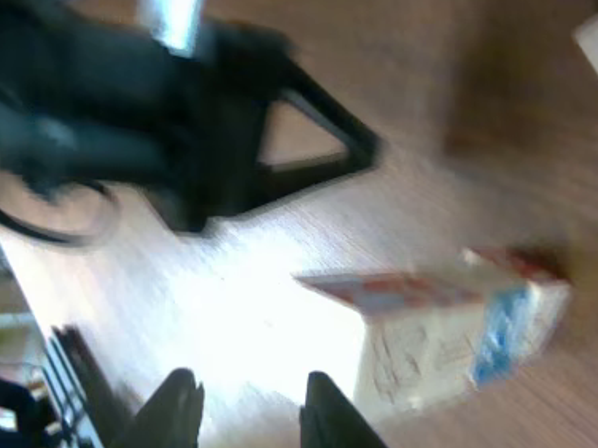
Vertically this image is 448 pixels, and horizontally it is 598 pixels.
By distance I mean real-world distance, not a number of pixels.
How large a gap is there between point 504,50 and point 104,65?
16.6 cm

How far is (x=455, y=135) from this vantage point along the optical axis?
0.24m

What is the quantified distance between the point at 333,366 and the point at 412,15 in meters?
0.19

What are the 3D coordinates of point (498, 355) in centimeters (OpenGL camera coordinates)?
(6.5, -4.3, -17.8)

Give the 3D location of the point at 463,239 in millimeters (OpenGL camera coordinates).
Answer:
(72, -6, -237)

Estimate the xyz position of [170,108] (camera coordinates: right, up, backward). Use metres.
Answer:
(-0.043, 0.038, -0.167)

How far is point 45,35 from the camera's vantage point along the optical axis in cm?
14.8

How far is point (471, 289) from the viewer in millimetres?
166

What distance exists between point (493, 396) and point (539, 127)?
11.3 centimetres

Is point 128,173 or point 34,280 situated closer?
point 128,173

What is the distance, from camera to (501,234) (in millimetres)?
226

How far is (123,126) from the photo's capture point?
16.2cm

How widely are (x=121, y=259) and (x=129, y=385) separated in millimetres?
108

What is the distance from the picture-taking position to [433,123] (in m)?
0.25

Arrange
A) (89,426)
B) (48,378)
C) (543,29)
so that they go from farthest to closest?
(48,378) > (89,426) > (543,29)

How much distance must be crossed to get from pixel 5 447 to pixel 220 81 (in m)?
1.64

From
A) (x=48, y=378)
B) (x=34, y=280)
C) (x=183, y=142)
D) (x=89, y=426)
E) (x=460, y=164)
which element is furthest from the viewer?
(x=34, y=280)

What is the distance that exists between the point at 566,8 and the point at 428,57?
6.0cm

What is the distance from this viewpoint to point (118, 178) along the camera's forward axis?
173 mm

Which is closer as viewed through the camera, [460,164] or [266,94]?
[266,94]

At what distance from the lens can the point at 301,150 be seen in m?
0.30

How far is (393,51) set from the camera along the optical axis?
0.26 metres

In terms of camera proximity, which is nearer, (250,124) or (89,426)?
(250,124)
